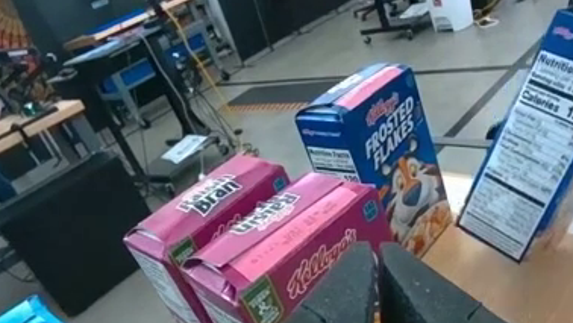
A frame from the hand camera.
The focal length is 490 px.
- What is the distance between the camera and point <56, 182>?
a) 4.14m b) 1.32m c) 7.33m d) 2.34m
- d)
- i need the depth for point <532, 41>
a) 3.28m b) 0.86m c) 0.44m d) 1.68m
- a)
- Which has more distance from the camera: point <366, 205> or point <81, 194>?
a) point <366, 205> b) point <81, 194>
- b)
